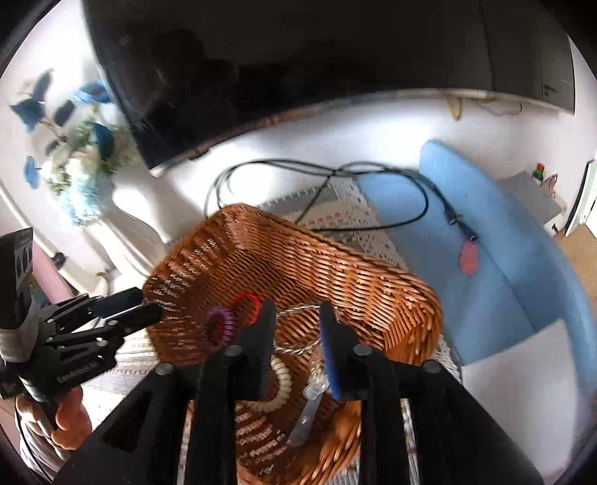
The picture puts the basket at (336, 269) at a depth of 203 millimetres.
The range from the camera to the blue cushion at (485, 261) is 205 millimetres.
For the dark screen at (261, 67) versus the surface at (184, 281), the deeper object is the surface at (184, 281).
Measured from the camera, the surface at (270, 429) is 146 millimetres away.
The camera is separated from the surface at (342, 337) by 87 millimetres.
From the look of it, the surface at (293, 140) is 326 millimetres from the camera.
The distance from the dark screen at (261, 67) to the blue cushion at (485, 261) is 321 millimetres.
From the camera's viewpoint, the closer of the surface at (225, 277) and the surface at (174, 357) is the surface at (174, 357).
